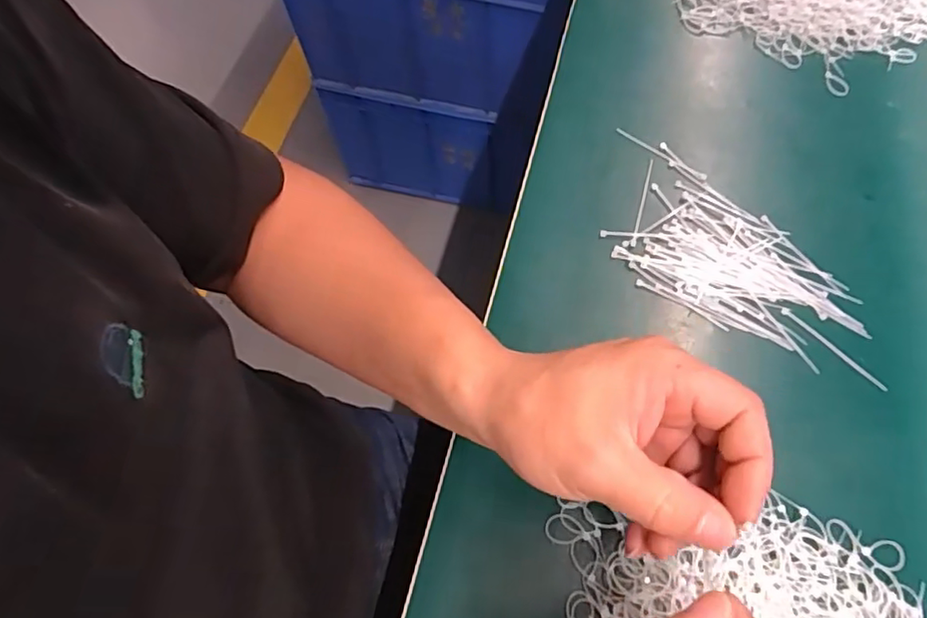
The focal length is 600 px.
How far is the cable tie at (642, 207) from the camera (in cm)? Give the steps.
Endpoints: (652, 157), (633, 247)
Real size: about 6.7 cm
Size in pixels = sqrt((652 - 633)^2 + (247 - 157)^2) = 92 px
Distance = focal length * real size / size in pixels = 600 * 6.7 / 92 = 43.7 cm
